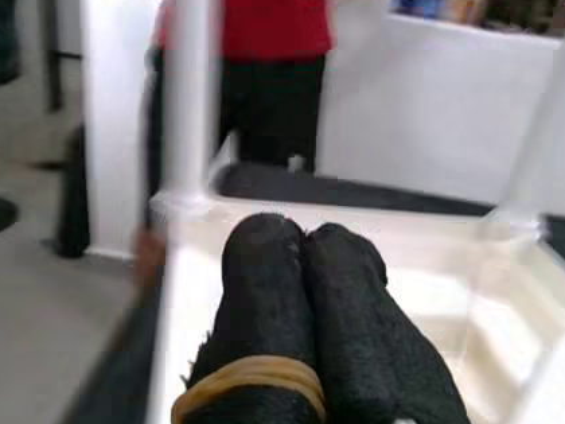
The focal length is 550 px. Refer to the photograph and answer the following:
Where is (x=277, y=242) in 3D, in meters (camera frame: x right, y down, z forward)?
(-0.001, 0.005, 0.087)

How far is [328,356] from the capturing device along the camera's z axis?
67 millimetres

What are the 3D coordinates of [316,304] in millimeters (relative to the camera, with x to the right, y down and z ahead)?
(5, 13, 74)

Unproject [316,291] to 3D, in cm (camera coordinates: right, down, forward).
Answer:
(0.5, 1.1, 7.7)

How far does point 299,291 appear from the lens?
77 millimetres

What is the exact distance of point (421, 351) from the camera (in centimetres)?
7.1

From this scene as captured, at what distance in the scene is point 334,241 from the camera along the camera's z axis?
90mm

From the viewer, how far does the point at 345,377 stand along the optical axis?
0.216 feet

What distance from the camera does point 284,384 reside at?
6.5 centimetres

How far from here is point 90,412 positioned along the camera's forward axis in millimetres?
327

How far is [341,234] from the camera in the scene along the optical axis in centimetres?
9.3

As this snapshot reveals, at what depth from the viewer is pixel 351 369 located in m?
0.07
